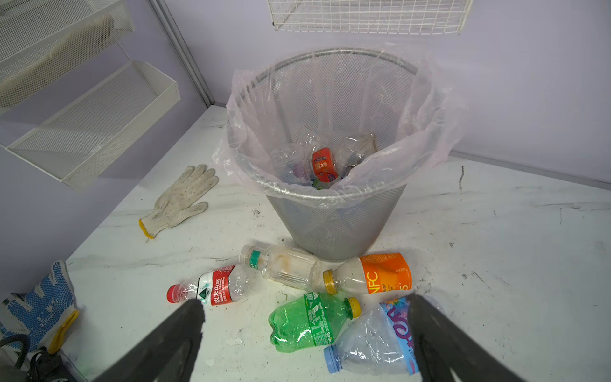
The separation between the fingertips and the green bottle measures 296 millimetres.
